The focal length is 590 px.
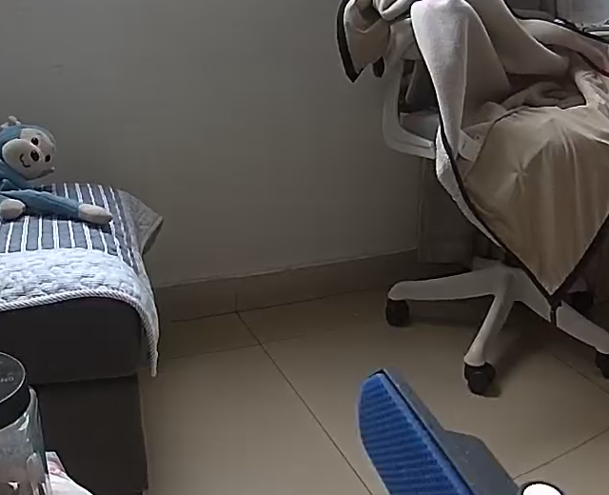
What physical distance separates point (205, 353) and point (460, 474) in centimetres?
116.3

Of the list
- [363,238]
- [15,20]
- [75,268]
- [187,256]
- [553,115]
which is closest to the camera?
[75,268]

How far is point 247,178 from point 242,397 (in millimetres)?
507

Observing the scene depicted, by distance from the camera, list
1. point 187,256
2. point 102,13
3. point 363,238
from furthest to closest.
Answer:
point 363,238 > point 187,256 > point 102,13

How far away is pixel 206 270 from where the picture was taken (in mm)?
1359

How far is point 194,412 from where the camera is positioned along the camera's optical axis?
1.024 metres

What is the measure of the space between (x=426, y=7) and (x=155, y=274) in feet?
2.683

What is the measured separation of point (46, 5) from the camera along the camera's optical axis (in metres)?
1.033

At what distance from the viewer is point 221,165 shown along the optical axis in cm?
129.9

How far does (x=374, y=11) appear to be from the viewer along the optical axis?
110.4cm

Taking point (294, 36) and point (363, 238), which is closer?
point (294, 36)

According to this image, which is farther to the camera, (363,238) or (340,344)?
(363,238)

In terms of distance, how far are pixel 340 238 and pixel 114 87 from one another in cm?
66.6

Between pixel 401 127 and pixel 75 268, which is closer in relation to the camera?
pixel 75 268

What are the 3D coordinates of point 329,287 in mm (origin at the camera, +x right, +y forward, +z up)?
(66, 1496, -99)

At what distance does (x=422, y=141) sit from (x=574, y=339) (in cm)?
59.9

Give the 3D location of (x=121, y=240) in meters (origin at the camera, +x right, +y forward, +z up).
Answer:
(-0.256, 0.799, 0.009)

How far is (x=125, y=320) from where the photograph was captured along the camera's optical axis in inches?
25.24

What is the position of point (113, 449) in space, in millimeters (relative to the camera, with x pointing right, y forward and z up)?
(-236, 710, -268)

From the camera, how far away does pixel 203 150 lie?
1.271m

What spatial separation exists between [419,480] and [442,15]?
937mm

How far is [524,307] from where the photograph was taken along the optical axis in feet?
4.725

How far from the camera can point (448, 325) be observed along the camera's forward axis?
1360 mm
